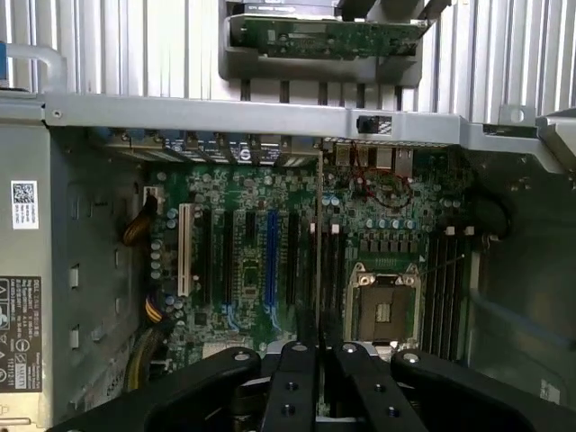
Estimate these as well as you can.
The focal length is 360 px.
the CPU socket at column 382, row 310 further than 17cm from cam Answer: yes
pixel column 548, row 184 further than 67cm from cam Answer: no
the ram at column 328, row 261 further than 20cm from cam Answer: yes
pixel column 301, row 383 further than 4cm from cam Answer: yes
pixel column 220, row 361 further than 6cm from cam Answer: yes
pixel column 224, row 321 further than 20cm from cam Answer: yes
